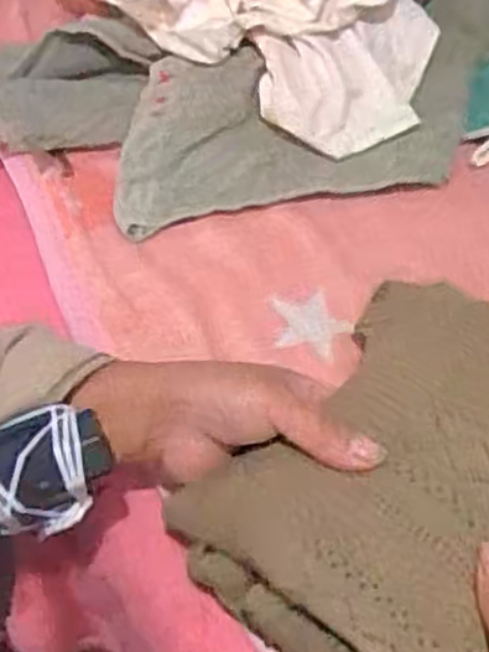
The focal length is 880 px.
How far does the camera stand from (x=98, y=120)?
2.184ft

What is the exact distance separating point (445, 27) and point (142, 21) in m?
0.253

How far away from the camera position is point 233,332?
21.74 inches

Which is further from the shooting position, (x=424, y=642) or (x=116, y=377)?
(x=116, y=377)

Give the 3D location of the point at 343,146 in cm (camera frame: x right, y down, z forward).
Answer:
(7.4, -13.5, 66.8)

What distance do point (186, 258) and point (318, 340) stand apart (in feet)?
0.362

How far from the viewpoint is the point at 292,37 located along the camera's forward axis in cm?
68.5

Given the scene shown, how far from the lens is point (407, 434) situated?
41.5 centimetres

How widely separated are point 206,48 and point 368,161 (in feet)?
0.508

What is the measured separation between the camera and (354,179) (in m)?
0.648

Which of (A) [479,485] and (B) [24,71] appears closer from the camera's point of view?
(A) [479,485]

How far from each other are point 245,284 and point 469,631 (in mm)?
285

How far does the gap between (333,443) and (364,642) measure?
0.092 meters

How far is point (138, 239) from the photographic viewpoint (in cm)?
59.8

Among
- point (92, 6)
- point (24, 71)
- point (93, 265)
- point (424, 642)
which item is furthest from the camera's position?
point (92, 6)

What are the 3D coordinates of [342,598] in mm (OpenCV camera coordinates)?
(40, 112, 362)

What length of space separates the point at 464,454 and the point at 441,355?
3.11 inches

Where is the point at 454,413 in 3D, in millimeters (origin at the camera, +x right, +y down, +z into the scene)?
(100, 42, 425)

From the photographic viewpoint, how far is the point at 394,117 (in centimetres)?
66.9

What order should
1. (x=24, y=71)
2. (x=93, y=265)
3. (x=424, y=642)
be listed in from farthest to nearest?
(x=24, y=71)
(x=93, y=265)
(x=424, y=642)

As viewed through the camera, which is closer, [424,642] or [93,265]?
[424,642]

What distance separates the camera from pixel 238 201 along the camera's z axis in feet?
2.040

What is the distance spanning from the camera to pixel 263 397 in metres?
0.413
